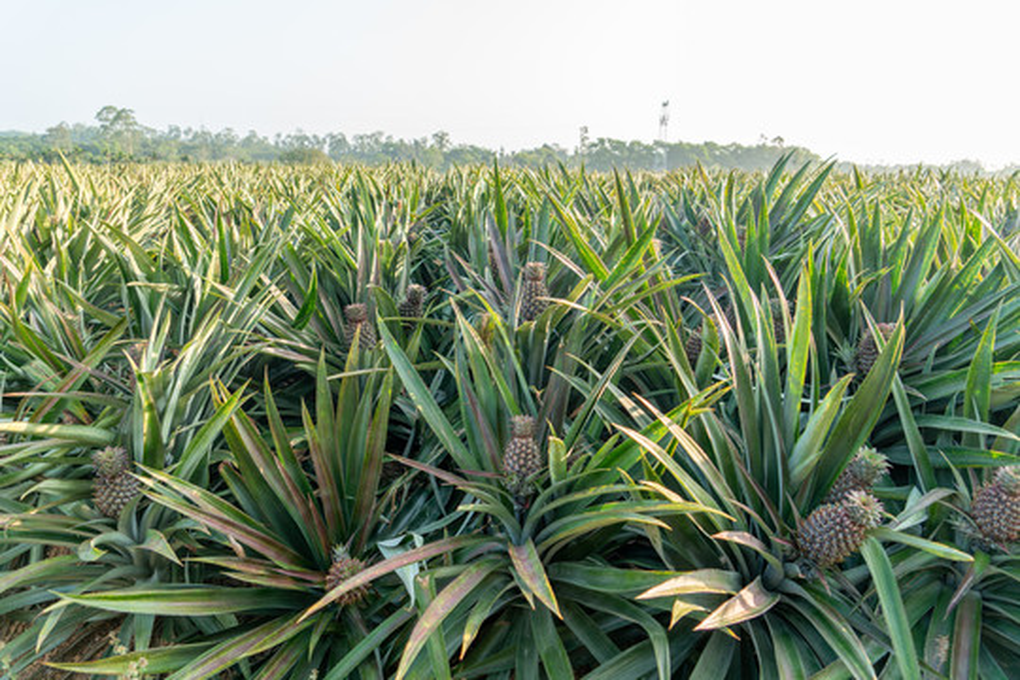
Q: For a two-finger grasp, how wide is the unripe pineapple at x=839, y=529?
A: 0.105 m
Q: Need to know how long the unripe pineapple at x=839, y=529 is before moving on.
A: 0.170 m
